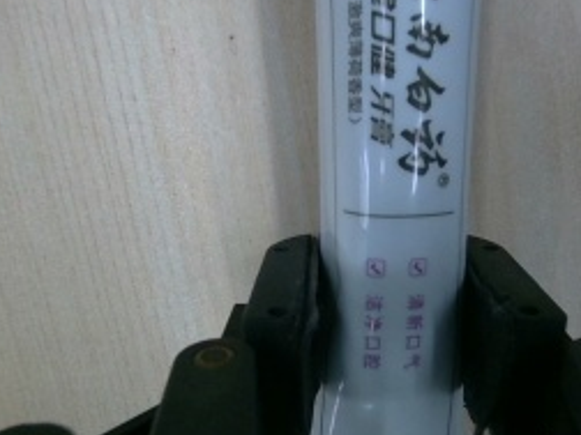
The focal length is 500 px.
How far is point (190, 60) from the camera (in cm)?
10.1
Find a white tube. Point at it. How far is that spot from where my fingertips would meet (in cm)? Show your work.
Where the fingertips would meet: at (383, 273), depth ≈ 11.4 cm
White tube: at (397, 10), depth ≈ 6.0 cm
Forward = object depth - fingertip depth = 6.0 - 11.4 = -5.4 cm
Right of the fingertips ≈ -0.3 cm
Down from the fingertips ≈ -3.5 cm
Straight-line distance = √(forward² + right² + down²) = √((-5.4)² + (-0.3)² + (-3.5)²) = 6.4 cm
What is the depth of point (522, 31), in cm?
10.1
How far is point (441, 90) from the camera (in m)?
0.063
